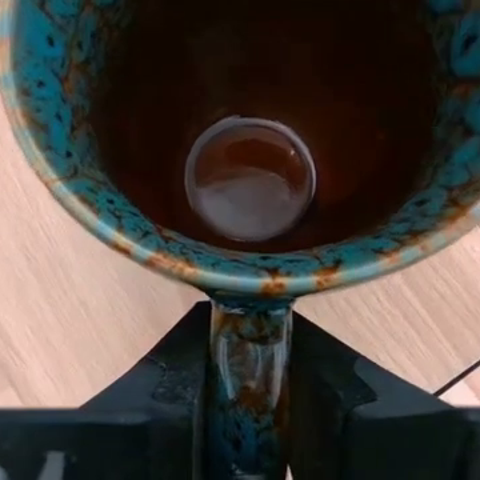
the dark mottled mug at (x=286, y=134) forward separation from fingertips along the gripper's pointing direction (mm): 69
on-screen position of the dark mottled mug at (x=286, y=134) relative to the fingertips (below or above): above
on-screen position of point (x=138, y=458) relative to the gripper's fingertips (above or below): below
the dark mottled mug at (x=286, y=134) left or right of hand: right
